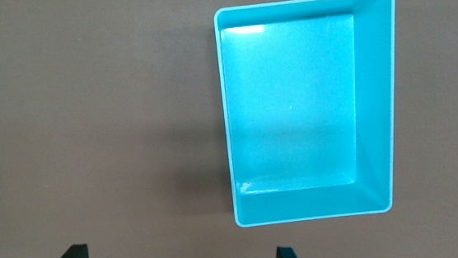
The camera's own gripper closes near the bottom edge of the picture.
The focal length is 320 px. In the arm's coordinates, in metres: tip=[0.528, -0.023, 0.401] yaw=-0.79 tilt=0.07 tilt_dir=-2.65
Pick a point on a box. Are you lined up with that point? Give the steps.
Box: pixel (373, 105)
Where the gripper would land: (202, 130)
Gap right in the picture ≈ 0.267 m
Gap up in the picture ≈ 0.046 m
Picture right, in the arm's axes = (cos(yaw), sin(yaw)) = (cos(-0.79), sin(-0.79)) = (0.704, -0.710)
Picture up, in the arm's axes = (-sin(yaw), cos(yaw)) = (0.710, 0.704)
Move = gap right × picture right + gap up × picture up = 0.267 × (0.704, -0.710) + 0.046 × (0.710, 0.704) = (0.221, -0.157) m
New position = tip + move = (0.528, -0.023) + (0.221, -0.157) = (0.749, -0.180) m
Distance to move = √(0.221² + (-0.157)²) = 0.271 m
Lined up (within 0.02 m)? 0.271 ≥ 0.02, so no
